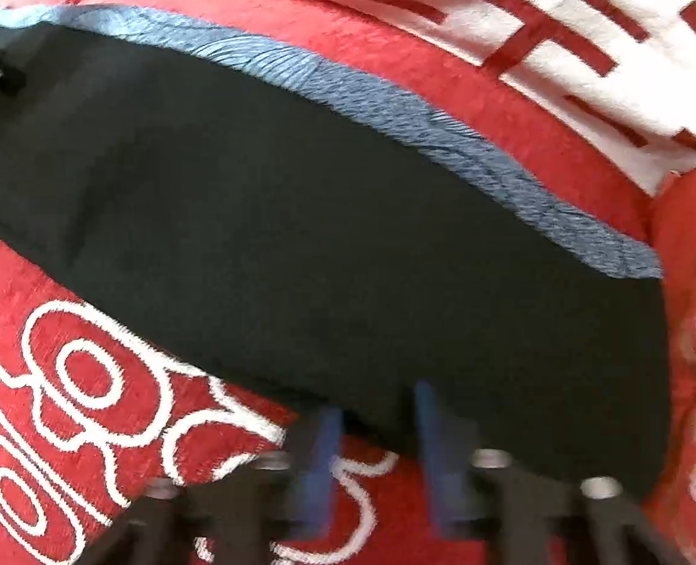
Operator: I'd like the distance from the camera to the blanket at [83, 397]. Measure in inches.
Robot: roughly 5.0 in
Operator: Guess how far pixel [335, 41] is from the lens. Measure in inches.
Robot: roughly 9.7 in
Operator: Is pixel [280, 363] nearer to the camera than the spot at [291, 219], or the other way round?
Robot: pixel [280, 363]
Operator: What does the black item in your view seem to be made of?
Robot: It seems to be made of cloth.
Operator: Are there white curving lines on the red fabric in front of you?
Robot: Yes, the red fabric has white curving lines on it.
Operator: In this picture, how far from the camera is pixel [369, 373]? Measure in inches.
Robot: roughly 5.7 in
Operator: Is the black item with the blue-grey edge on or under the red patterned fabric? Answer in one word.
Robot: On
